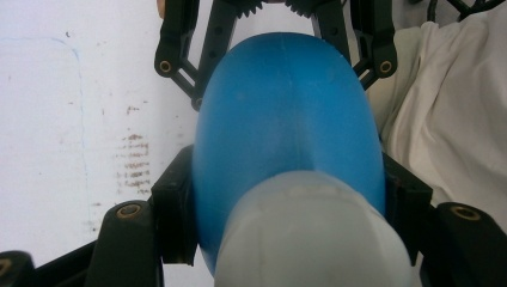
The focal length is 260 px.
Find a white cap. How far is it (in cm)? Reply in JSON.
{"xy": [309, 237], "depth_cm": 5.3}
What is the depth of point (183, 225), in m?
0.076
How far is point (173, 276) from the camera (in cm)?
32.6
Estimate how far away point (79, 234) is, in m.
0.321
